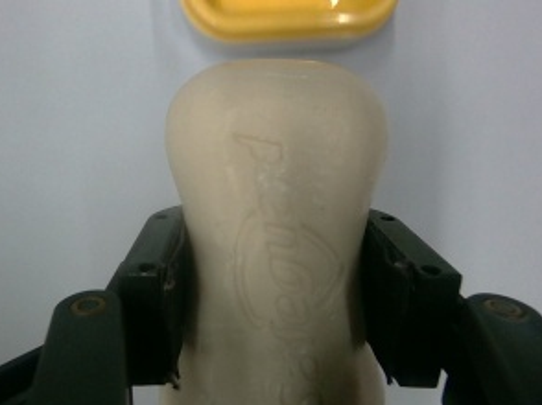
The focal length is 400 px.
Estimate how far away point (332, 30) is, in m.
0.166
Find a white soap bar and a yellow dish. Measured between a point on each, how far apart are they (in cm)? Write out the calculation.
White soap bar: at (277, 135), depth ≈ 6.8 cm
Yellow dish: at (235, 21), depth ≈ 16.0 cm
Offset in the image plane ≈ 6.6 cm
Depth offset = 16.0 − 6.8 = 9.2 cm
Straight-line distance = √(offset in the image plane² + depth offset²) = √(6.6² + 9.2²) = 11.3 cm
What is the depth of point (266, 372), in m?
0.070
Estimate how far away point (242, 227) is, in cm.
6.9
